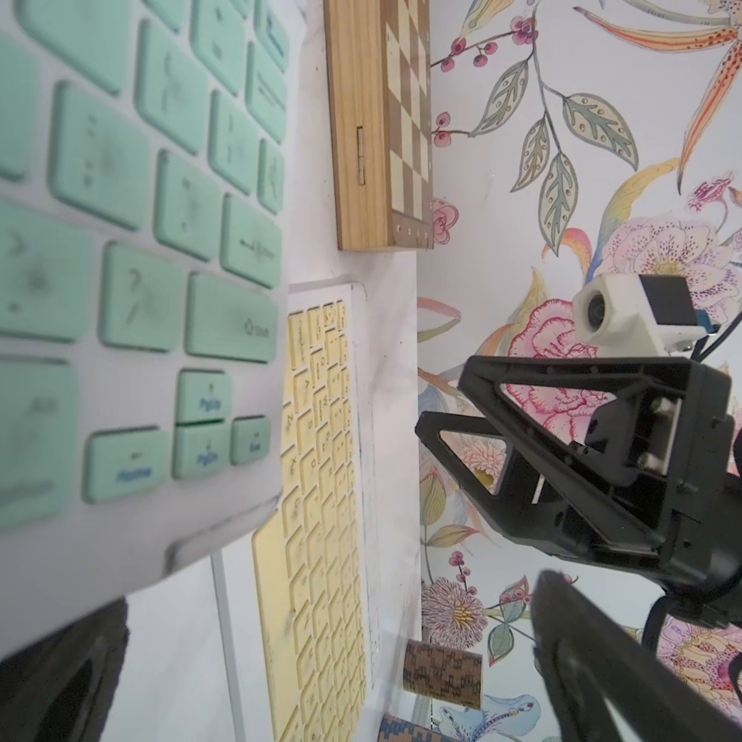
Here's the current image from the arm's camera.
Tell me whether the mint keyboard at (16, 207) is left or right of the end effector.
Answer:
left
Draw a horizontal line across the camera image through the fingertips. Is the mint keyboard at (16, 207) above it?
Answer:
yes
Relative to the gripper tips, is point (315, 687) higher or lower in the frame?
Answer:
lower
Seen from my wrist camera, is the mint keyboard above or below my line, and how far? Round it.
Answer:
up 0.08 metres
